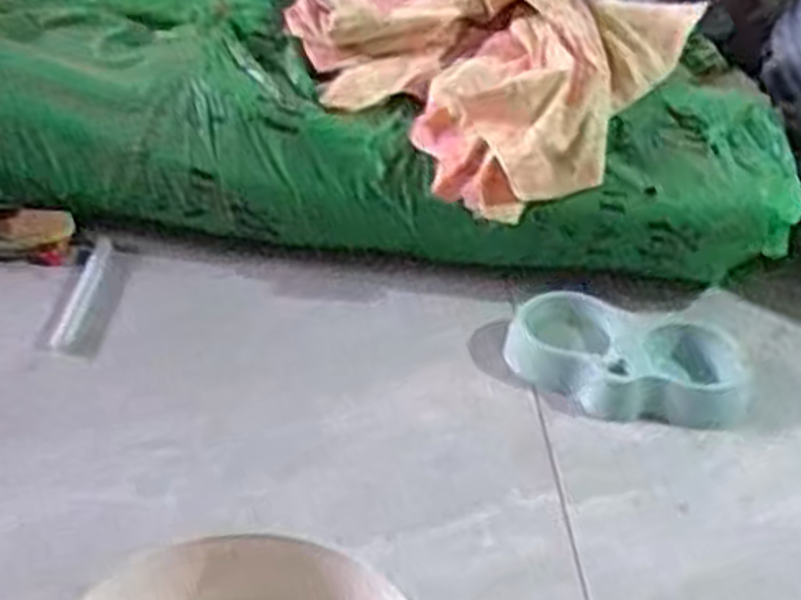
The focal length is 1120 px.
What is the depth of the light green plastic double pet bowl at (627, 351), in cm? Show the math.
Edge pixels: (505, 335), (750, 395)
Actual size ~ 30.9 cm
Size in the image = sqrt((750 - 505)**2 + (395 - 335)**2) = 252 px
Distance = focal length * actual size / size in the image = 1120 * 30.9 / 252 = 137.3 cm
